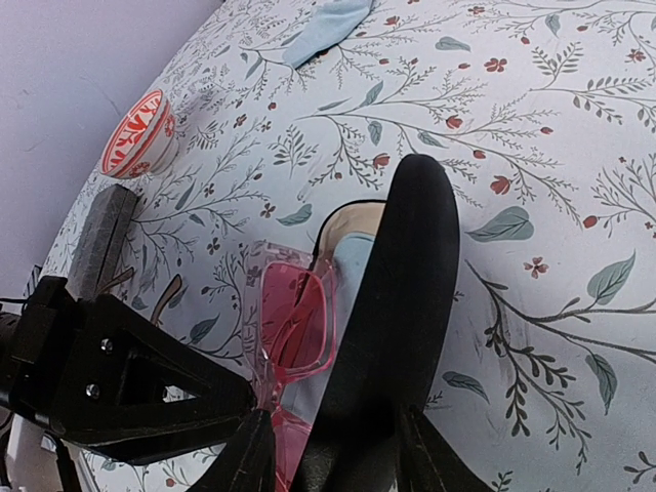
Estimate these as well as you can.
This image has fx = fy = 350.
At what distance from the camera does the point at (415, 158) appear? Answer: Close to 0.121 metres.
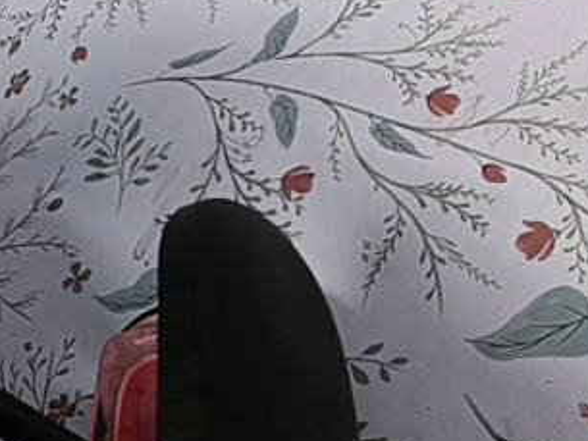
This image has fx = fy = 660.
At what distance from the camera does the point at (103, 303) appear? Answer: Close to 0.219 metres.
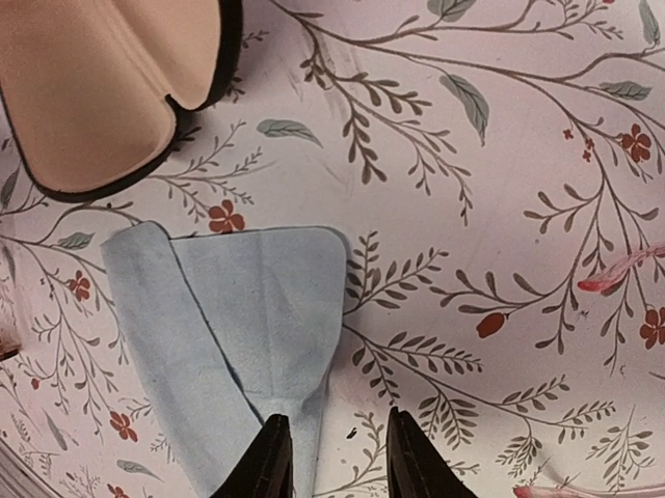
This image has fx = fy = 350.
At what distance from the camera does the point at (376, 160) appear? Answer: Close to 0.116 metres.
